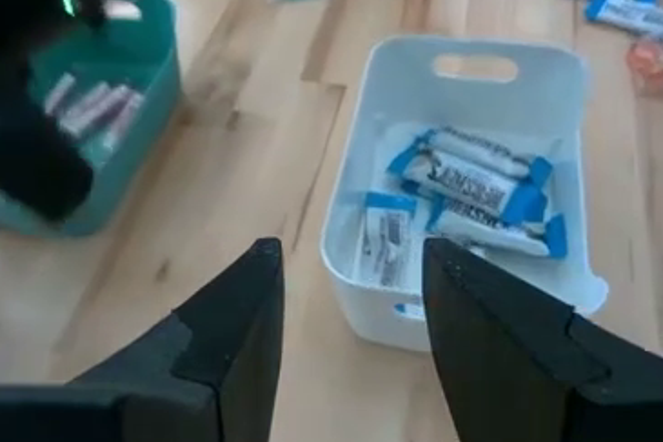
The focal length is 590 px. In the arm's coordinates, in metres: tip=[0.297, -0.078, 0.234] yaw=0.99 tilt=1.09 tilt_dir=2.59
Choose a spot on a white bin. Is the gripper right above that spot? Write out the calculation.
White bin: pixel (524, 111)
Where the gripper would land: below the picture
Offset right in the picture ~ 0.136 m
Offset up in the picture ~ 0.246 m
Picture right, in the arm's axes = (cos(yaw), sin(yaw)) = (cos(0.99), sin(0.99)) = (0.549, 0.836)
Picture up, in the arm's axes = (-sin(yaw), cos(yaw)) = (-0.836, 0.549)
Move = offset right * picture right + offset up * picture up = 0.136 * (0.549, 0.836) + 0.246 * (-0.836, 0.549) = (-0.131, 0.249) m
Target = tip + move = (0.297, -0.078) + (-0.131, 0.249) = (0.166, 0.171) m
Length of the move = sqrt((-0.131)**2 + 0.249**2) = 0.281 m
Lined up (within 0.02 m)? 0.281 >= 0.02, so no
